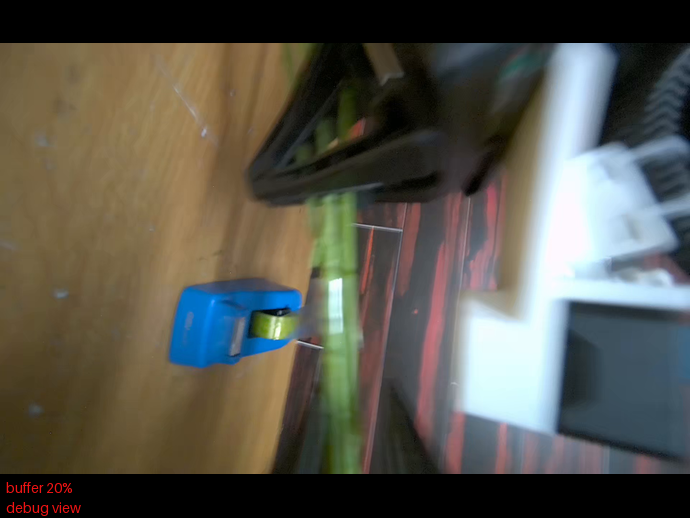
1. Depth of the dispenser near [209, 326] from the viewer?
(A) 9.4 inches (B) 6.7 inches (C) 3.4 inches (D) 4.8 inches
(B)
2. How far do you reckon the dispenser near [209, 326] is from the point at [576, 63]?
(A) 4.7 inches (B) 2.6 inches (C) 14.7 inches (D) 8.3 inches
(D)
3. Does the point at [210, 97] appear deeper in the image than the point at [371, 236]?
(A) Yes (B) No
(B)
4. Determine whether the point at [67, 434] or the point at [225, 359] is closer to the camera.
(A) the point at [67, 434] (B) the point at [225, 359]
(A)
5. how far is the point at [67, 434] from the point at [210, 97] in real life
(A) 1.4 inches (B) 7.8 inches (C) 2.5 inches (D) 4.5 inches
(B)
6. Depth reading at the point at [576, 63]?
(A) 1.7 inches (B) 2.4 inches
(B)
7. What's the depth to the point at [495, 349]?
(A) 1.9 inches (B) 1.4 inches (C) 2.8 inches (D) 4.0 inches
(C)
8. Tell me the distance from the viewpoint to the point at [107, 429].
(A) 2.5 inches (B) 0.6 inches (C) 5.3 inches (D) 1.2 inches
(C)
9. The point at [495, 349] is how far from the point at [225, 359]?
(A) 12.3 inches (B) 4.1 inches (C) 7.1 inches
(C)
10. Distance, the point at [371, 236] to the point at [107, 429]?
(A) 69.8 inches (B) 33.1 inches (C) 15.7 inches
(C)
